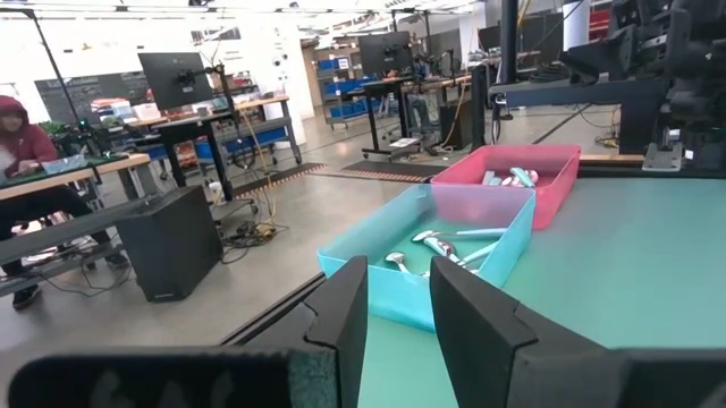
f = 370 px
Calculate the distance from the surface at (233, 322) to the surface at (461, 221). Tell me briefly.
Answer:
About 1.74 m.
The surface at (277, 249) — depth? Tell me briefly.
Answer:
Looks like 2.73 m.
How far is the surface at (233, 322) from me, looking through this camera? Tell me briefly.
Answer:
Maybe 1.96 m.
